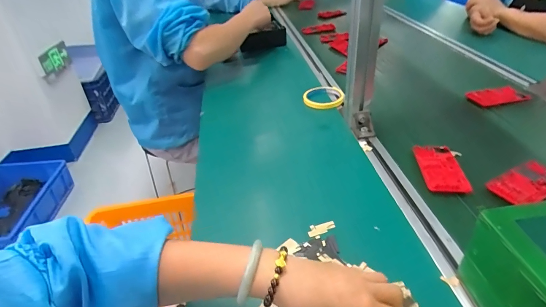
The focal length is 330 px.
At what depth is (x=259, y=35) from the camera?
0.992 m

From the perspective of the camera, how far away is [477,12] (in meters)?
1.024

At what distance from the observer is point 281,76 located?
2.966ft

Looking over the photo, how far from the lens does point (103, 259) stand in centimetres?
29.8

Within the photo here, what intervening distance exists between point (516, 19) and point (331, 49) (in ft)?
1.834

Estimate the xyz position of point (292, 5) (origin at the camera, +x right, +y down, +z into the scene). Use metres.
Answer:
(0.091, -0.685, 1.517)

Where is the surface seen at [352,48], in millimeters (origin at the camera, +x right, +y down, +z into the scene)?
(137, -181, 564)

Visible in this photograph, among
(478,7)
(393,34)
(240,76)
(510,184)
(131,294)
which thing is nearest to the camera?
(131,294)

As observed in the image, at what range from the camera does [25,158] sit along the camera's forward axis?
5.777 ft

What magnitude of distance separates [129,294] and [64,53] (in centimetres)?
207.9

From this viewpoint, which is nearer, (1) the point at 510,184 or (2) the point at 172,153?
(1) the point at 510,184

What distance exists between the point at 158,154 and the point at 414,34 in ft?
3.710

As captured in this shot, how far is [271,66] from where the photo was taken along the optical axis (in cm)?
96.8

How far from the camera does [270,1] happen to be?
1.469 meters

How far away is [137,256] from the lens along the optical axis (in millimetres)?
303

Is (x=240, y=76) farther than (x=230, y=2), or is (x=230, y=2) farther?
(x=230, y=2)

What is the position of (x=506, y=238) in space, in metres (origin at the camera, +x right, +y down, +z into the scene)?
(0.209, 0.077, 0.294)

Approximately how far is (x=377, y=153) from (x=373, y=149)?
0.012m

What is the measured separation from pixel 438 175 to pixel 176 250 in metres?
0.409

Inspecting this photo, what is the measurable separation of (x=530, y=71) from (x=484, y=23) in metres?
0.244

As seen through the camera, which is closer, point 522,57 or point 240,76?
point 240,76

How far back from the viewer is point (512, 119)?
72.8 centimetres

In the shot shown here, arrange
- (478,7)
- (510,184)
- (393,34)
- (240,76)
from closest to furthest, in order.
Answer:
(510,184), (240,76), (478,7), (393,34)
